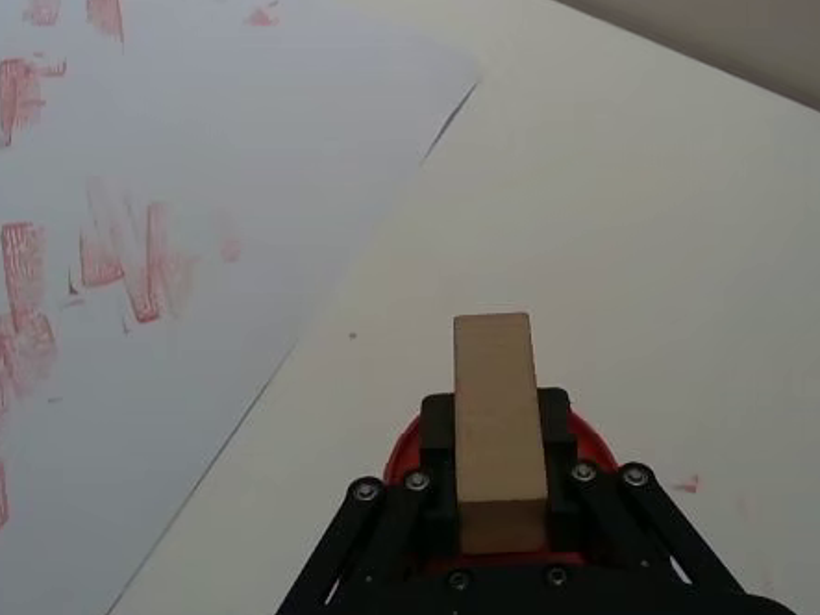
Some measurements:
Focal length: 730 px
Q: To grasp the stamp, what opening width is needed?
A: 1.7cm
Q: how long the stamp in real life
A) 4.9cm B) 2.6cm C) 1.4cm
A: A
